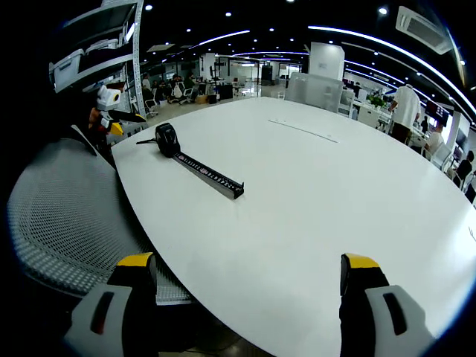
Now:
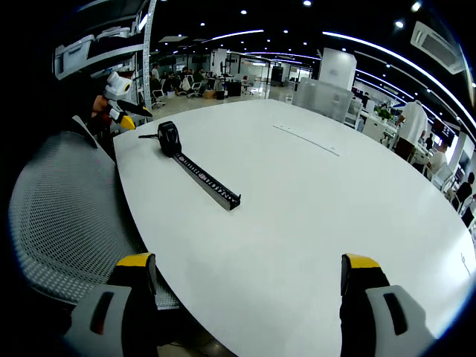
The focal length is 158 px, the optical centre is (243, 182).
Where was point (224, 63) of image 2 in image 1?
[214, 67]
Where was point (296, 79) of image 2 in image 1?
[286, 76]
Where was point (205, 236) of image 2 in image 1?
[212, 226]
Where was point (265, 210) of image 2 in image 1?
[270, 197]
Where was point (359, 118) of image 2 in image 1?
[352, 108]
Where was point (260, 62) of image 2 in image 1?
[249, 63]
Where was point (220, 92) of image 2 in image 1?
[212, 96]
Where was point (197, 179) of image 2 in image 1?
[199, 174]
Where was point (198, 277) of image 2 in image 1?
[207, 268]
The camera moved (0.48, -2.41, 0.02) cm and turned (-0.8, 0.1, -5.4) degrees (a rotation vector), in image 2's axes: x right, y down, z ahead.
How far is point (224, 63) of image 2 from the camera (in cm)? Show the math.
Match in image 1: (214, 67)
Lens distortion: too large to triangulate
Depth by eye ~ 484.0 cm
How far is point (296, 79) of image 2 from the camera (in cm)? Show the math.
Match in image 1: (286, 76)
Lens distortion: too large to triangulate
Depth by eye ~ 482.5 cm
